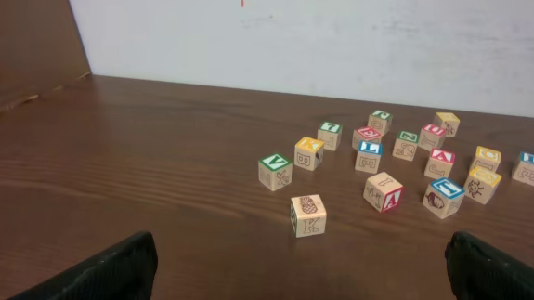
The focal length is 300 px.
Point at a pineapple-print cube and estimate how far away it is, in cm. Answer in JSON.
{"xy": [308, 211], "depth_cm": 29.6}
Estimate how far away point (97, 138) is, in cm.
44.1
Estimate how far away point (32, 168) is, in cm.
37.5
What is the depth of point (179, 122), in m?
0.499
